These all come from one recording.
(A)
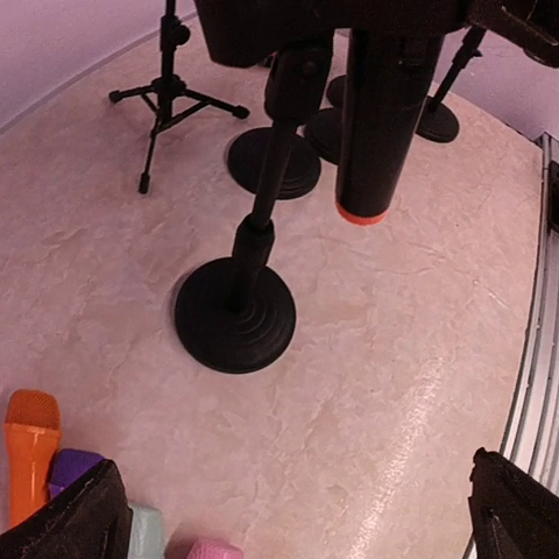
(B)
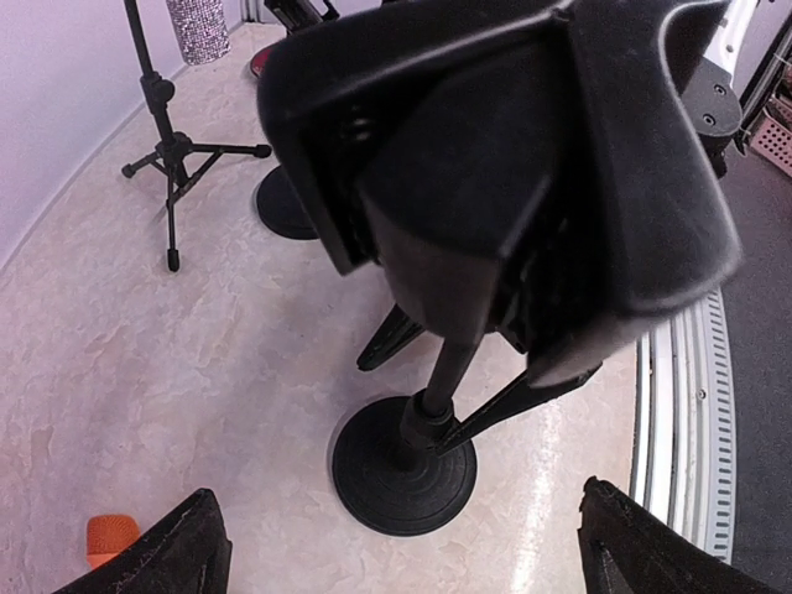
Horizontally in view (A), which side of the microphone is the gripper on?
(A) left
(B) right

A

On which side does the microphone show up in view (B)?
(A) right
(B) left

B

